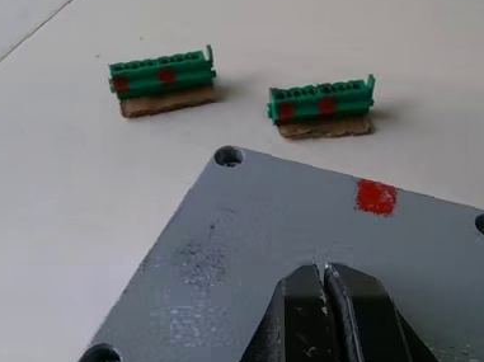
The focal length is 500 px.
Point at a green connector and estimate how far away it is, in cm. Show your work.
Position in the image: (177, 73)
Edges: (109, 84), (212, 64)
Apparent span = sqrt((212 - 109)^2 + (84 - 64)^2) = 105 px
Physical span: about 4.6 cm
Depth = focal length * physical span / apparent span = 500 * 4.6 / 105 = 21.9 cm
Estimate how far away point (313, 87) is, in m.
0.21
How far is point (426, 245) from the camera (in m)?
0.11
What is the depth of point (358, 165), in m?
0.20
